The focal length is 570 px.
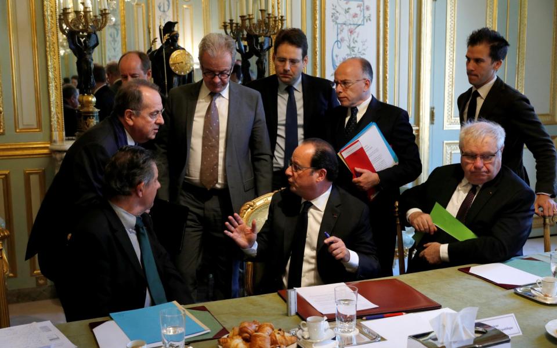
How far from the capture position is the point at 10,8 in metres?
4.07

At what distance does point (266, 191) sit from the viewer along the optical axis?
121 inches

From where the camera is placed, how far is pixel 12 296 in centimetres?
427

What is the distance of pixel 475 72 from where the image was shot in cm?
316

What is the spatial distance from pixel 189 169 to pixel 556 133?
4.37m

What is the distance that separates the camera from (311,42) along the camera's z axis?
16.1 feet

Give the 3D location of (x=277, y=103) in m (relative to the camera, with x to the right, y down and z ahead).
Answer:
(-0.01, -0.42, 3.37)

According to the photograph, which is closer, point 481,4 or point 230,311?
point 230,311

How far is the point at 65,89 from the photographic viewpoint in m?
4.29

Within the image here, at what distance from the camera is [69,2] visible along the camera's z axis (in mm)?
4012

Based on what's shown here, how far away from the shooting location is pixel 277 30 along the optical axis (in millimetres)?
4379

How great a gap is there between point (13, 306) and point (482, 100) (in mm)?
3544

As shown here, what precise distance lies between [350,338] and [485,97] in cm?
201

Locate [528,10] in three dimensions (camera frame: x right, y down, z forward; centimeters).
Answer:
(247, -162, 562)

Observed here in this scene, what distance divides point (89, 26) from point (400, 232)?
258 cm

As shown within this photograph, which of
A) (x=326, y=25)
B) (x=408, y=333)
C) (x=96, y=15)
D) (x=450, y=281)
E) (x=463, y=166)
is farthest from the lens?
(x=326, y=25)

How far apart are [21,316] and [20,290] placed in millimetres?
382

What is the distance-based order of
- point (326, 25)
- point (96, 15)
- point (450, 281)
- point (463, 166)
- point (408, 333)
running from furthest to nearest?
point (326, 25) → point (96, 15) → point (463, 166) → point (450, 281) → point (408, 333)

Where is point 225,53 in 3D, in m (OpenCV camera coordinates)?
(-0.26, -0.61, 2.87)

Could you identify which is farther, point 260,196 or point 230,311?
point 260,196

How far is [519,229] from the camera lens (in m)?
2.45

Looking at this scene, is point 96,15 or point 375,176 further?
point 96,15

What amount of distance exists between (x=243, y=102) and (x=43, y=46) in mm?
1968
